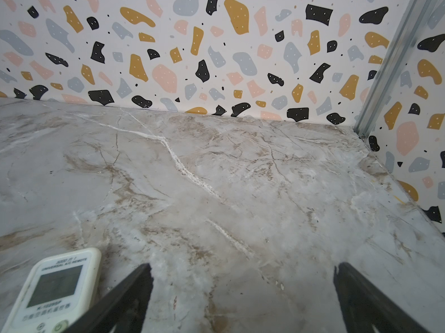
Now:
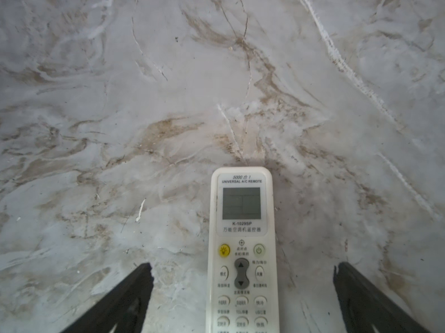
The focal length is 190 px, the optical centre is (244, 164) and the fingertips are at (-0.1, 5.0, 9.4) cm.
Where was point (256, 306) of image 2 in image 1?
out of view
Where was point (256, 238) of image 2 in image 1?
[61, 316]
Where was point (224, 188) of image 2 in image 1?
[42, 275]
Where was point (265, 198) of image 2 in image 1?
[85, 273]
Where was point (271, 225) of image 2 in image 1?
[83, 296]
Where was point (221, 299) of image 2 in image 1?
out of view
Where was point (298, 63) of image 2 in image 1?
[152, 174]
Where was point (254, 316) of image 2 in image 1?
out of view
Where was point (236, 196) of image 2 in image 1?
[53, 280]
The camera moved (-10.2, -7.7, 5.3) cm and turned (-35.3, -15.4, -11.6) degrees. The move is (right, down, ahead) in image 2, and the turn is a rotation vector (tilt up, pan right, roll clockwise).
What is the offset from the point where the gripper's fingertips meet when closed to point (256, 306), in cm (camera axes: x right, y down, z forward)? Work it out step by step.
In image 1: out of view, so can't triangulate
Estimated depth ≈ 13.4 cm
Right of the camera ≈ 0.9 cm
Down from the camera ≈ 9.4 cm
From the fingertips = (right, down, depth) - fingertips = (0.9, 9.4, 13.4) - (-0.1, 5.0, 9.4) = (1.0, 4.4, 4.0) cm
Between the fingers? no
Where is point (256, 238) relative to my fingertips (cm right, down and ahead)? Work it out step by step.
In image 1: (61, 316)
Lens distortion: small
With the camera's turn undone = (61, 316) rotated by (35.3, 15.4, 11.6) degrees = (153, 143)
Shift in x = 153 - 256 = -103 px
Pixels from centre = 153 - 244 = -91 px
Depth = (focal length * move right - pixels from centre * move ahead) / shift = (190 * (-10.2) - (-91) * 5.3) / (-103) = (-1938 - (-482.3)) / (-103) = -1455.7 / (-103) = 14.1 cm
Right of the camera ≈ 0.9 cm
Down from the camera ≈ 5.2 cm
From the fingertips = (right, down, depth) - fingertips = (0.9, 5.2, 14.1) - (-0.1, 5.0, 9.4) = (1.0, 0.2, 4.7) cm
Between the fingers? no
